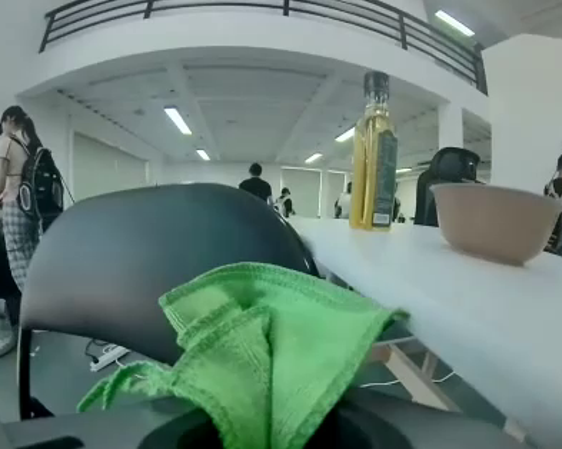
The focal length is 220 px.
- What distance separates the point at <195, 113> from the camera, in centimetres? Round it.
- 377 cm
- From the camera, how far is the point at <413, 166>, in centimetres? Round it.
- 552 cm
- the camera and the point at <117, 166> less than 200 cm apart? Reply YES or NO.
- NO
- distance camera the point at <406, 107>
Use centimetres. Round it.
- 311 cm
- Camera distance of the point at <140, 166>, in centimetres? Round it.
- 535 cm
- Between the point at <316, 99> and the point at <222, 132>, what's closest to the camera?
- the point at <316, 99>
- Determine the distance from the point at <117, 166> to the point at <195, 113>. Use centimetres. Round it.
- 224 cm
